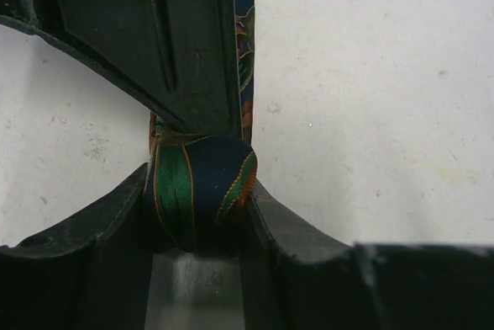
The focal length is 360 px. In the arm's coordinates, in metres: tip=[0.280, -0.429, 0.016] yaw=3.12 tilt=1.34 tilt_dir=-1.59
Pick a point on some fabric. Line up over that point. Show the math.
Fabric: at (200, 182)
Where the gripper would land: (197, 173)
Error right in the picture ≈ 0.002 m
Error up in the picture ≈ -0.015 m
Picture right, in the arm's axes = (cos(yaw), sin(yaw)) = (cos(3.12), sin(3.12)) = (-1.000, 0.022)
Picture up, in the arm's axes = (-sin(yaw), cos(yaw)) = (-0.022, -1.000)
Move = error right * picture right + error up * picture up = 0.002 * (-1.000, 0.022) + (-0.015) * (-0.022, -1.000) = (-0.002, 0.015) m
New position = tip + move = (0.280, -0.429) + (-0.002, 0.015) = (0.278, -0.414) m
Distance to move = sqrt((-0.002)^2 + 0.015^2) = 0.015 m
Lined up before the move (within 0.02 m)? 0.015 < 0.02, so yes
